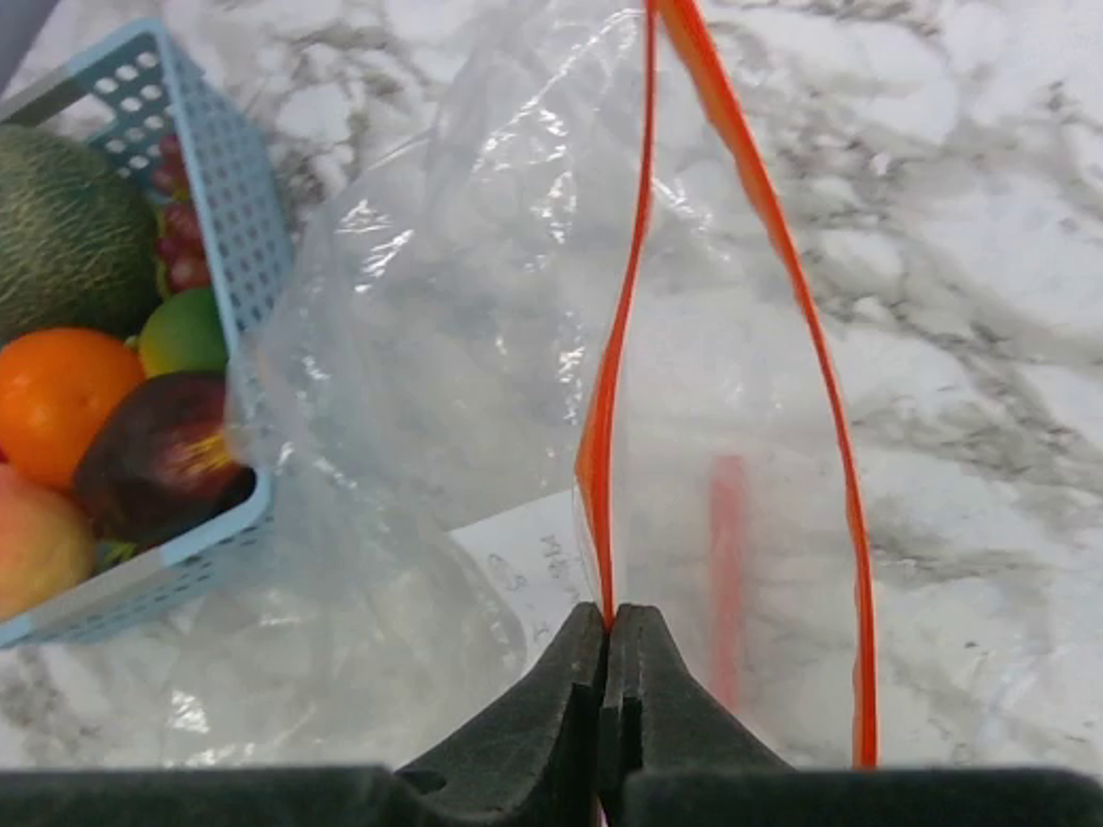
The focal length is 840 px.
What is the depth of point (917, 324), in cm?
38.2
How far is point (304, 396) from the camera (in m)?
0.444
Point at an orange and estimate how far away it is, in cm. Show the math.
Location: (56, 383)
Endpoints: (6, 458), (94, 333)
Span in the image = √((94 − 6)² + (458 − 333)²) = 153 px
Physical span ≈ 7.2 cm
Depth = focal length × physical span / span in the image = 840 × 7.2 / 153 = 39.5 cm
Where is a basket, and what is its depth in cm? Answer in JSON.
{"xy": [154, 64], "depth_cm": 45.5}
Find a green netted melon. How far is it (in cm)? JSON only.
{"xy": [60, 228], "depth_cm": 41.9}
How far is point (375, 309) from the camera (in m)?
0.467
